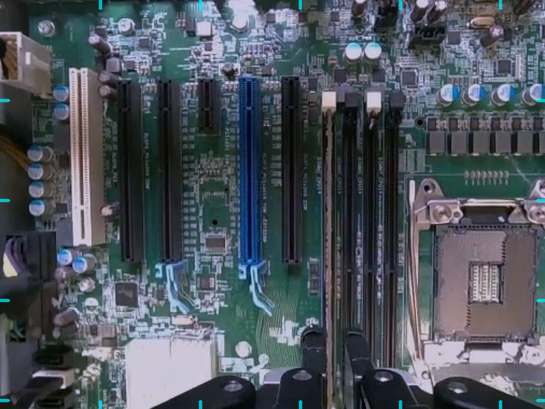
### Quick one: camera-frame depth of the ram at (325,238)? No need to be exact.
21 cm

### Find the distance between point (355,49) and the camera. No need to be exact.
20 cm

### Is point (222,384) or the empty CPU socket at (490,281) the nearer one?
point (222,384)

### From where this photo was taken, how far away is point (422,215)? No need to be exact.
20 cm

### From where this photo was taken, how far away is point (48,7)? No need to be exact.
23 cm

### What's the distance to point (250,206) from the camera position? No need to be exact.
21 cm

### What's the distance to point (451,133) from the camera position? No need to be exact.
20 cm

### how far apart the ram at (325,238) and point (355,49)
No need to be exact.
9 cm

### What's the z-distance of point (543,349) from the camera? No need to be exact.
20 cm

